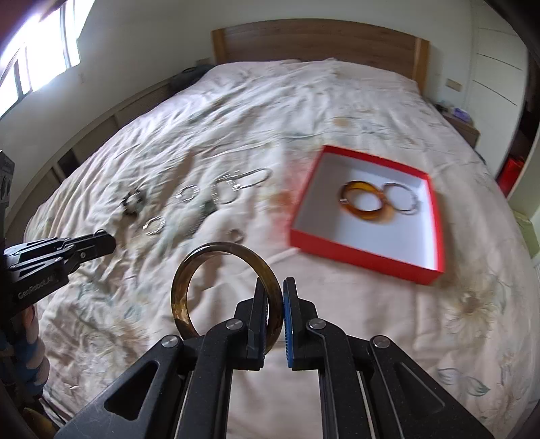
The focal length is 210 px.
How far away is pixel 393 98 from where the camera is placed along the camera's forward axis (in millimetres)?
756

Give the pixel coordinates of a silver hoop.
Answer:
(410, 211)

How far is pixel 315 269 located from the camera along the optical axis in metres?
0.253

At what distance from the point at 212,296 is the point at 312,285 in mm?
123

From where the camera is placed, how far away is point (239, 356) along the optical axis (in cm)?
6.5

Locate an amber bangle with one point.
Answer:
(368, 213)

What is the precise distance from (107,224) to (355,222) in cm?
43.3

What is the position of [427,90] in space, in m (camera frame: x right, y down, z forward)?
(1.280, -1.174, 1.080)

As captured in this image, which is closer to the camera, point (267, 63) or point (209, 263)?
point (209, 263)

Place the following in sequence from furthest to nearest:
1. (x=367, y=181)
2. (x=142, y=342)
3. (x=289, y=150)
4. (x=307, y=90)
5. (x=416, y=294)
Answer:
1. (x=307, y=90)
2. (x=289, y=150)
3. (x=367, y=181)
4. (x=416, y=294)
5. (x=142, y=342)

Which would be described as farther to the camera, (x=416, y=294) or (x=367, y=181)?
(x=367, y=181)

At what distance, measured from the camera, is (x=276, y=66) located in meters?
1.067

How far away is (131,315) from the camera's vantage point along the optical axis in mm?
221

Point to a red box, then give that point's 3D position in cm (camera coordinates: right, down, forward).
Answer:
[365, 257], at (10.2, 3.0, 21.9)

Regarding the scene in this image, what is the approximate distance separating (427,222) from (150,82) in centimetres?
212.5

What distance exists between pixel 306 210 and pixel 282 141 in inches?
8.05

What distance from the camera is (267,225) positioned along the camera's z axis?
30.1 centimetres

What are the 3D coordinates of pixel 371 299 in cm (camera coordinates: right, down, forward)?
(11.3, 8.1, 21.6)

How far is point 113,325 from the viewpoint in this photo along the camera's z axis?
186 mm

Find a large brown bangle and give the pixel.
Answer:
[177,297]

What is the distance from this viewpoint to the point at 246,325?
0.079 m
